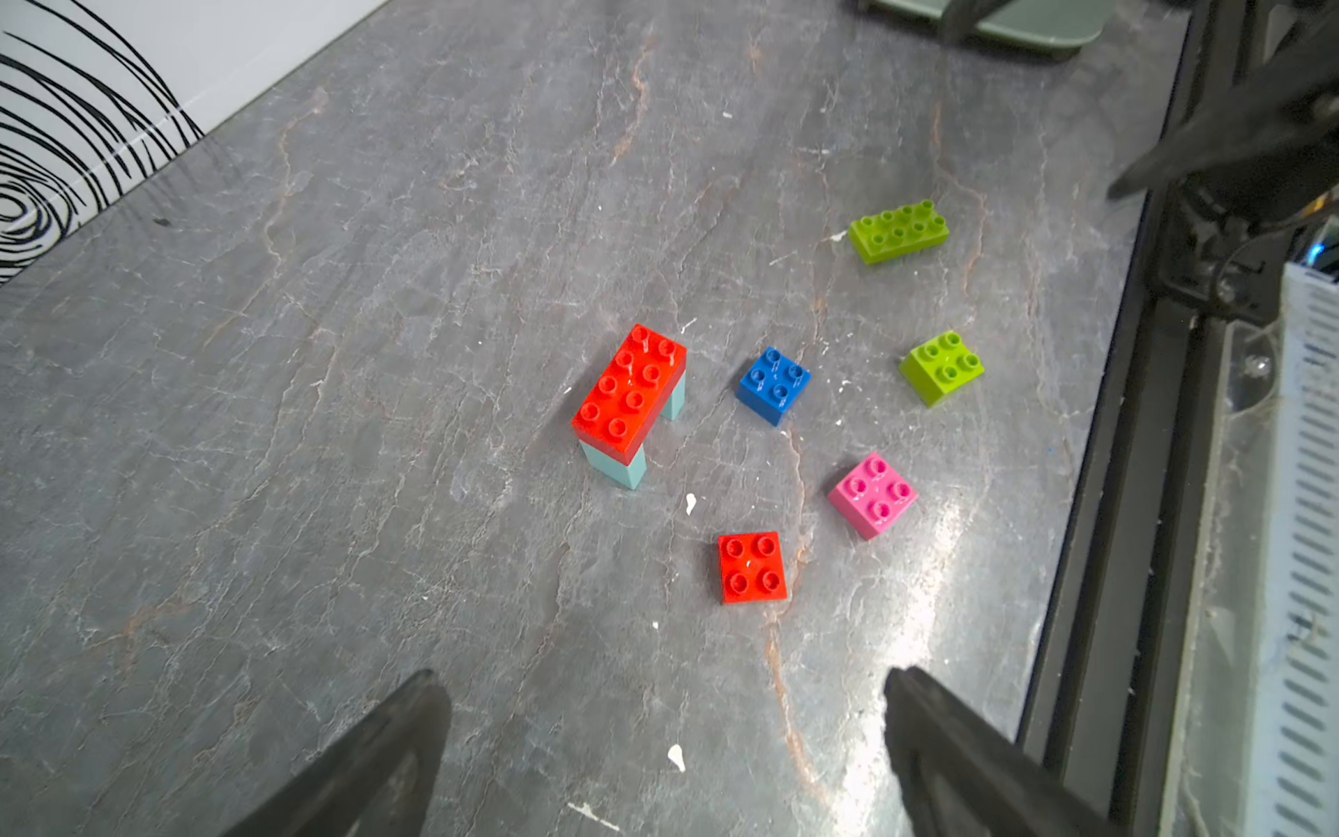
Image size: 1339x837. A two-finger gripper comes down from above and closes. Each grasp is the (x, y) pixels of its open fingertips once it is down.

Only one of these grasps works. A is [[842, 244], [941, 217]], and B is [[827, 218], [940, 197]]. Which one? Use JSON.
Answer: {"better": "A", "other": "misses"}

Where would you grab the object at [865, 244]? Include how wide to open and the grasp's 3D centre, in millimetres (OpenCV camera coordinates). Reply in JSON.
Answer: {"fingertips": [[880, 208], [914, 264]], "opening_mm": 53, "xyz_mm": [170, -128, 343]}

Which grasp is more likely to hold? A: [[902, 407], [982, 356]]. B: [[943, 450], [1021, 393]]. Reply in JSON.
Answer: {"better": "A", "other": "misses"}

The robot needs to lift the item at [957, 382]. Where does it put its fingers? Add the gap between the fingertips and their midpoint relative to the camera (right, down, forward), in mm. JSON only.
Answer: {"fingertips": [[935, 430], [935, 326]], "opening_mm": 72, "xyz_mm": [170, -27, 294]}

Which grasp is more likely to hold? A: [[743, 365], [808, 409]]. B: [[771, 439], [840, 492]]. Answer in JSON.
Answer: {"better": "A", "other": "misses"}

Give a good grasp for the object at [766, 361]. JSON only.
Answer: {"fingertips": [[737, 365], [809, 416]]}

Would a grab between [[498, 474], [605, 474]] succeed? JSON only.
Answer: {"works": false, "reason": "finger_hits_object"}

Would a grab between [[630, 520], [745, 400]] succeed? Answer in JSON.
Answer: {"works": false, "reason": "misses"}

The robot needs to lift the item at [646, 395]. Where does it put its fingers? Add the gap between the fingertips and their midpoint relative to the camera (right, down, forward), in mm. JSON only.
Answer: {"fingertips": [[591, 383], [679, 444]], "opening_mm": 61, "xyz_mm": [-17, -5, 260]}

